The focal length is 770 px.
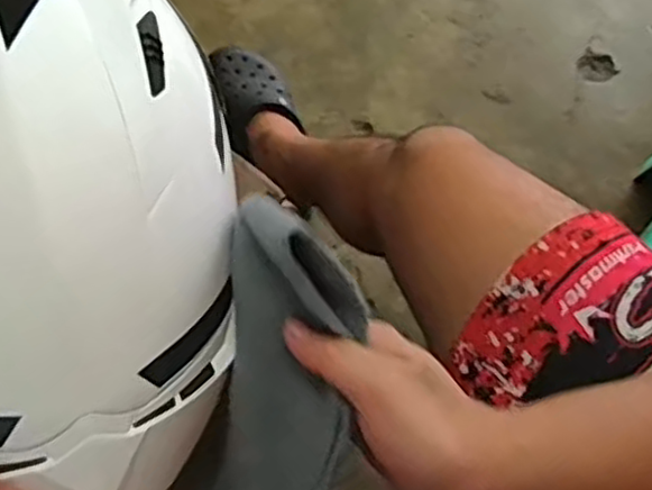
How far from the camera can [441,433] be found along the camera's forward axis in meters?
0.372

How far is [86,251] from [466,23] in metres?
1.033

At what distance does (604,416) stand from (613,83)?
948 mm

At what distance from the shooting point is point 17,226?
0.311 meters

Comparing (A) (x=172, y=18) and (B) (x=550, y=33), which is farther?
(B) (x=550, y=33)

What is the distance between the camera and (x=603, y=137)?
1.176 m

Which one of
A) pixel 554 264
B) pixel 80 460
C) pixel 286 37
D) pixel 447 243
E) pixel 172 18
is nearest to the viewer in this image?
pixel 80 460

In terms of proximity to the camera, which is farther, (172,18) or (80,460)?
(172,18)

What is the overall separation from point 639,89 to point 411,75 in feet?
1.159

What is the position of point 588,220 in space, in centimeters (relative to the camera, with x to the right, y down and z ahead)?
(19.2, -1.9, 58.3)

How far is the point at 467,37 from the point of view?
48.16 inches

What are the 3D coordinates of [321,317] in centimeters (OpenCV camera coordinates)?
(-0.3, 3.5, 38.8)

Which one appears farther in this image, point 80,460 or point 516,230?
point 516,230

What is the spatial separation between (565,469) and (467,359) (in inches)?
7.81

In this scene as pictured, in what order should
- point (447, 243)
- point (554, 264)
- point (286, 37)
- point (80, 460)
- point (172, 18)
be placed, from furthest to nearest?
point (286, 37), point (447, 243), point (554, 264), point (172, 18), point (80, 460)

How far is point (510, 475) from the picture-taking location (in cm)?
37.5

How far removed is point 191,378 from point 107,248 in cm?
9.4

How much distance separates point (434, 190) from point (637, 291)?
0.170 meters

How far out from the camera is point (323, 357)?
1.267 feet

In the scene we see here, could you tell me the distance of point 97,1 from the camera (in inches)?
13.27

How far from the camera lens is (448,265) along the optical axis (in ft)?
2.026

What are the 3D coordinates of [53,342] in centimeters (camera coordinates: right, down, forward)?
(-11.6, 4.1, 32.4)

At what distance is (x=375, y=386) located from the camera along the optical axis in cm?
37.2
